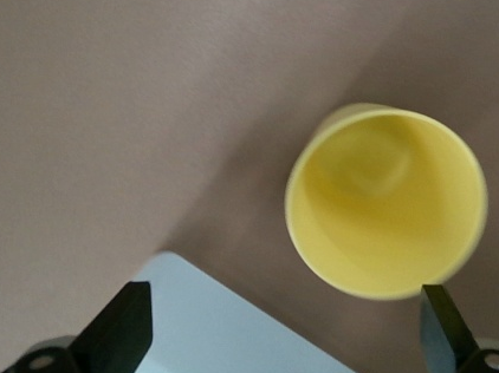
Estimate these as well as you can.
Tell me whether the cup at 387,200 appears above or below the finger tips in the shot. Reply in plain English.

The cup at 387,200 appears above the finger tips in the shot.

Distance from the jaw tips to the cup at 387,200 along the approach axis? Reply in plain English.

Depth-wise, along the approach, the cup at 387,200 lies in front of the fingers by 90 millimetres.

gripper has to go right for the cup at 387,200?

Yes

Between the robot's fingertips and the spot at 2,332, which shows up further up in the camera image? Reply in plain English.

In the camera image, the robot's fingertips appear further up.

